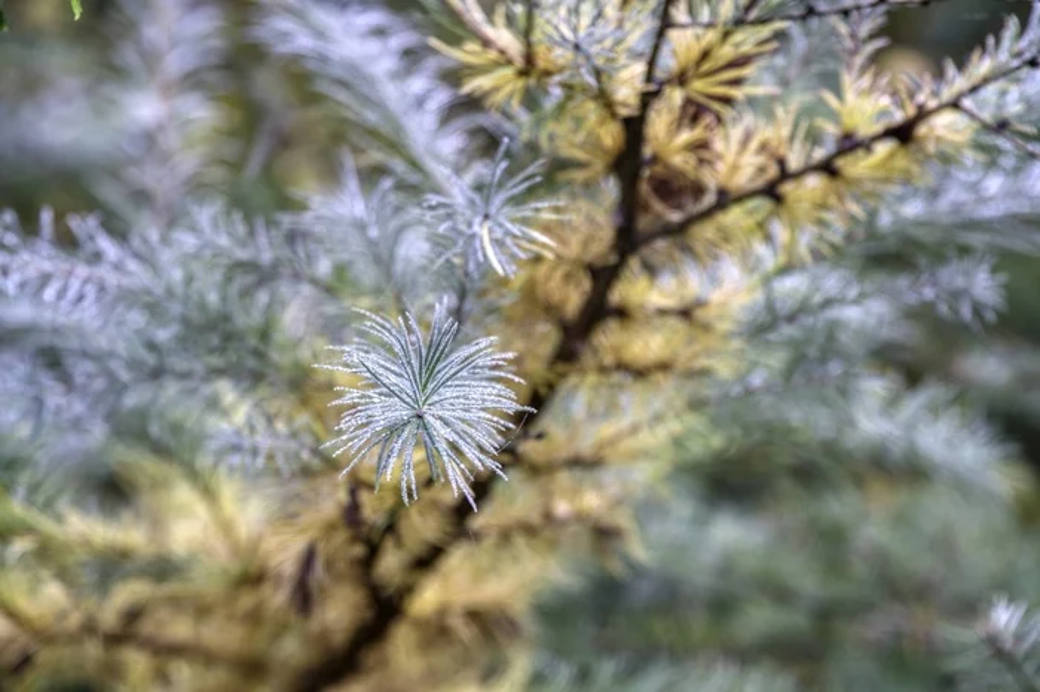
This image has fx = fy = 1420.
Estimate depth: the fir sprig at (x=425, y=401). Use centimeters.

about 34.6 centimeters

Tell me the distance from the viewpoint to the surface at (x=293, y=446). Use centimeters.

about 45.3 centimeters

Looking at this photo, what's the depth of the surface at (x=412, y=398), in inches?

about 13.6 inches

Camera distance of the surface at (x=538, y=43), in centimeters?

about 42.6 centimeters

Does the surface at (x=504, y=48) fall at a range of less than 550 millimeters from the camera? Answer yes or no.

yes

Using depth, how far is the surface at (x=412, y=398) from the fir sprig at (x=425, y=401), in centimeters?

about 0.3 centimeters

